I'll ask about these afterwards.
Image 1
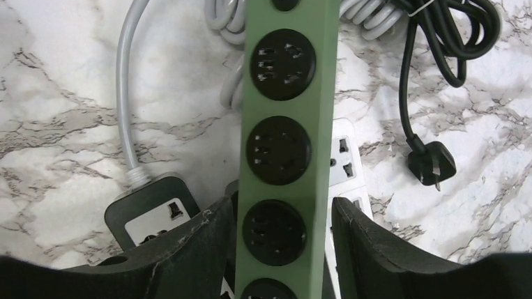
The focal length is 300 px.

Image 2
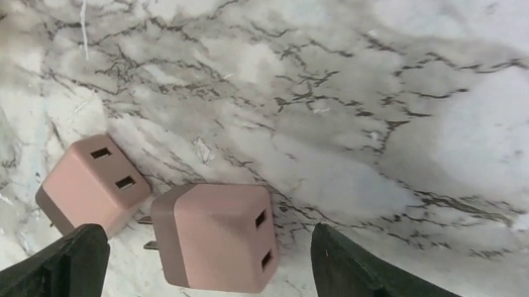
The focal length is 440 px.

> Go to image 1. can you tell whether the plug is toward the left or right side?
Right.
